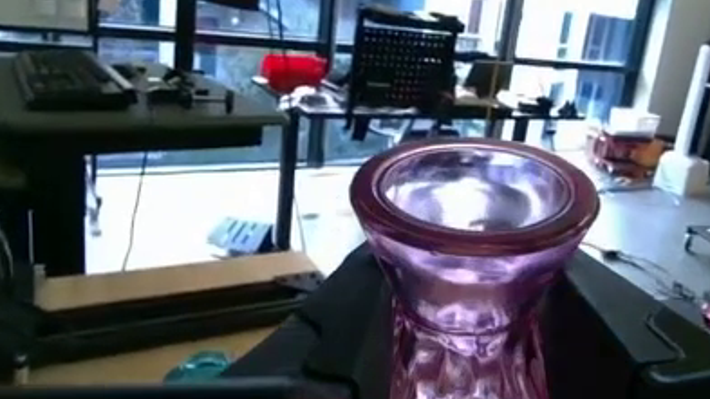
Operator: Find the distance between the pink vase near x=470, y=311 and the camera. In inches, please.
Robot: 3.3
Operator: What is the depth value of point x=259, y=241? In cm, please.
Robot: 273.1
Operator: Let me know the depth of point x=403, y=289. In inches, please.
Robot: 3.4
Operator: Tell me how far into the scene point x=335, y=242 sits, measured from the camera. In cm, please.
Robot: 298.3
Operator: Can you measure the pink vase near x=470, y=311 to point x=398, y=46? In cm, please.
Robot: 228.0
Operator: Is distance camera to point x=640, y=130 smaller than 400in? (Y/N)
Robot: Y
